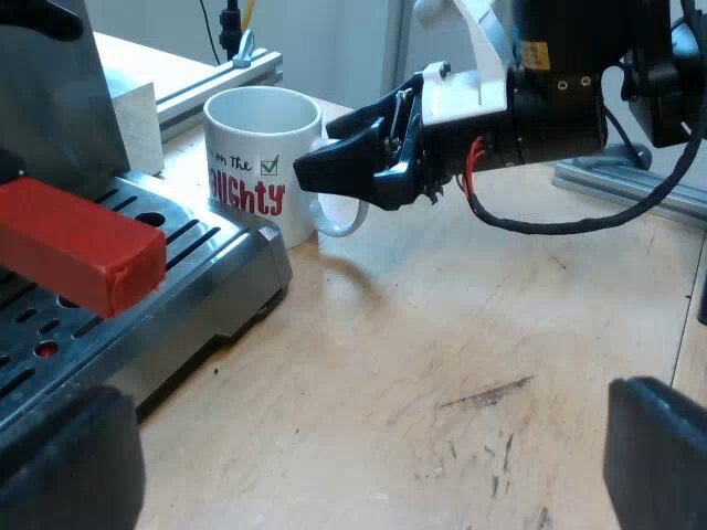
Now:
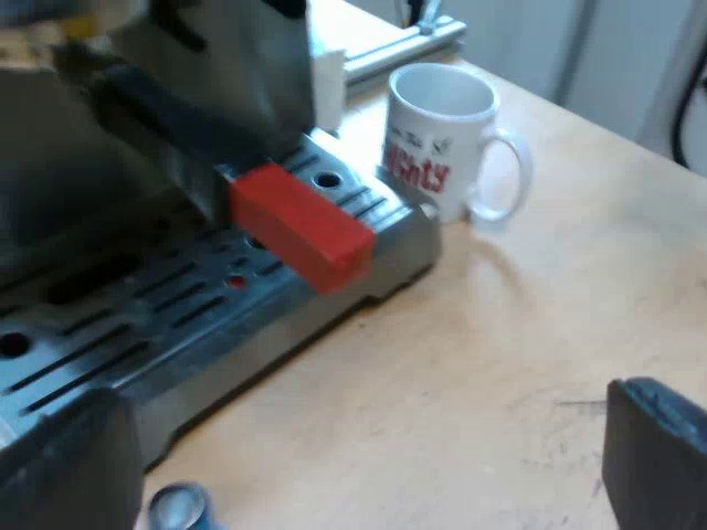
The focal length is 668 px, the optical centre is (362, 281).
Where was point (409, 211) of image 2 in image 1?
[245, 236]
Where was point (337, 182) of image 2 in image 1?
[162, 221]
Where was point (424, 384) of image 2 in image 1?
[296, 419]
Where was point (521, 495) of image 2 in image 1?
[419, 514]
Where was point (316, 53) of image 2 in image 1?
[116, 92]
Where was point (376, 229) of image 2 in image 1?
[211, 261]
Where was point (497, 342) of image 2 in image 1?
[366, 358]
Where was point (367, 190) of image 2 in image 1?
[196, 223]
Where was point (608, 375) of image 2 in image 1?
[483, 368]
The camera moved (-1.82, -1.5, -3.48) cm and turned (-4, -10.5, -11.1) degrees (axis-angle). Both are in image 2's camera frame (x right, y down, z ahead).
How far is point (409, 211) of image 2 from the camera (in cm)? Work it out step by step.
Same point in image 1: (245, 236)
Lens distortion: small
Without the rotation = (245, 236) rotated by (4, 10.5, 11.1) degrees = (383, 180)
Shift in y = 180 - 211 = -31 px
Pixels from centre = 180 - 281 = -101 px
Depth = (focal length * move down - pixels from centre * move ahead) / shift = (668 * (-1.5) - (-101) * (-3.48)) / (-31) = (-1002 - 351.48) / (-31) = -1353.48 / (-31) = 43.7 cm
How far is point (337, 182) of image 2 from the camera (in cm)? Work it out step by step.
Same point in image 1: (162, 221)
Lens distortion: small
Without the rotation = (162, 221) rotated by (4, 10.5, 11.1) degrees = (307, 152)
Shift in x = 307 - 337 = -30 px
Pixels from centre = 307 - 362 = -55 px
Depth = (focal length * move right - pixels from centre * move ahead) / shift = (668 * (-1.82) - (-55) * (-3.48)) / (-30) = (-1215.76 - 191.4) / (-30) = -1407.16 / (-30) = 46.9 cm
